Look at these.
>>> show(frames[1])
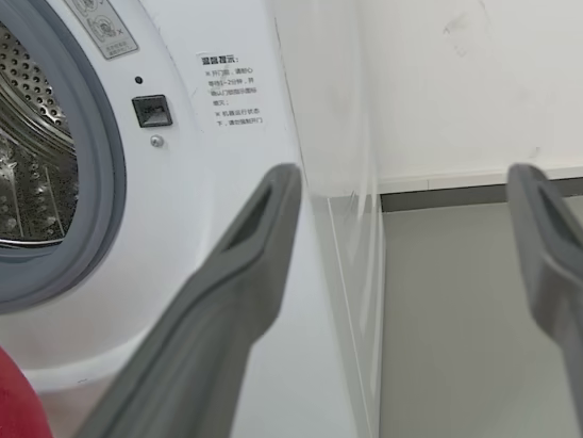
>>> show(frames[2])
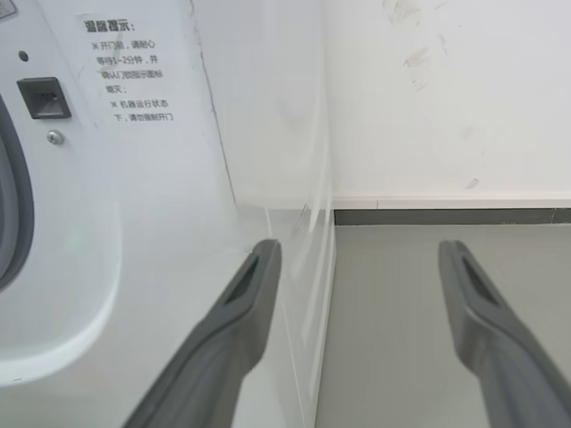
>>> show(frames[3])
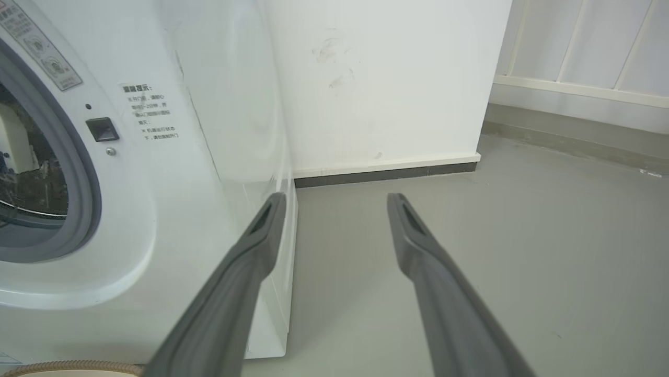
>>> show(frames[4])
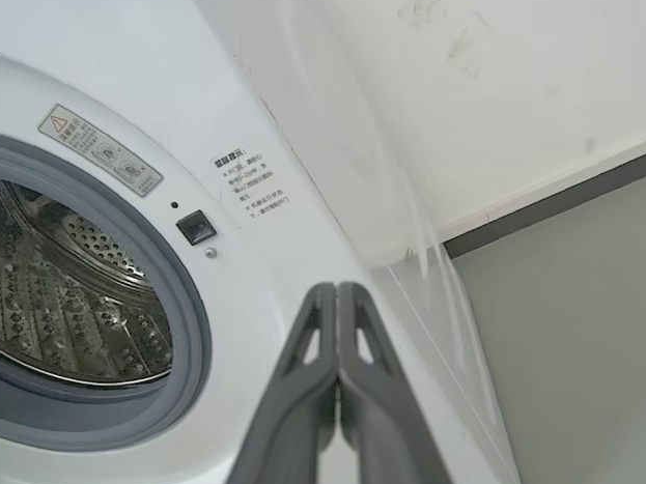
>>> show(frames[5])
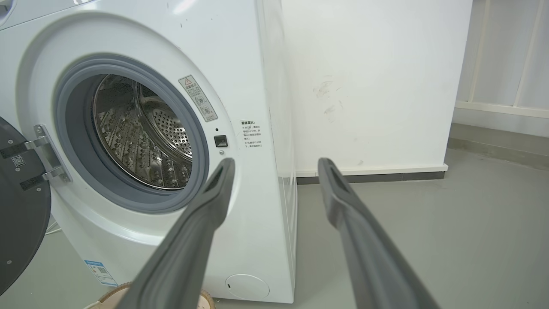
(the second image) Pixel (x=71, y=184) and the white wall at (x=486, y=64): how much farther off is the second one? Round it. around 43 cm
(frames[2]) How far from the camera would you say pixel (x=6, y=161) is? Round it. around 27 cm
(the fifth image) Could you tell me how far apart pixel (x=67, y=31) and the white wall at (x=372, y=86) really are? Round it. around 93 cm
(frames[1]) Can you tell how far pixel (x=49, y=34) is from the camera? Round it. around 36 cm
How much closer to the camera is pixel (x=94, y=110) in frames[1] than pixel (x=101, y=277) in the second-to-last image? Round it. 52 cm
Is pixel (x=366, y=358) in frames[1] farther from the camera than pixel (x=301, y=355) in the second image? yes
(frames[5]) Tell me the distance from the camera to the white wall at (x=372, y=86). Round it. around 87 cm
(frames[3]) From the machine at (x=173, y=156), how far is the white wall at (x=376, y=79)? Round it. around 70 cm
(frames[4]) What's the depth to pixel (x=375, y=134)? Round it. around 76 cm
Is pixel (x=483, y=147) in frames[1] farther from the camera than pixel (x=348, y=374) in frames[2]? yes
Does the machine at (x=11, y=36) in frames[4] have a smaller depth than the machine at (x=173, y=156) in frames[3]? no
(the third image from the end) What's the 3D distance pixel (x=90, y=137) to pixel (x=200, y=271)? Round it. around 19 cm
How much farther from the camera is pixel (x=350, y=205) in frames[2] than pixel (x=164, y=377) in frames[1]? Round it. 83 cm
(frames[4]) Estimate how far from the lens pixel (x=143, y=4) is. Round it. around 29 cm
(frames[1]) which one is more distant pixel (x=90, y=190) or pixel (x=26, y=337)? pixel (x=26, y=337)
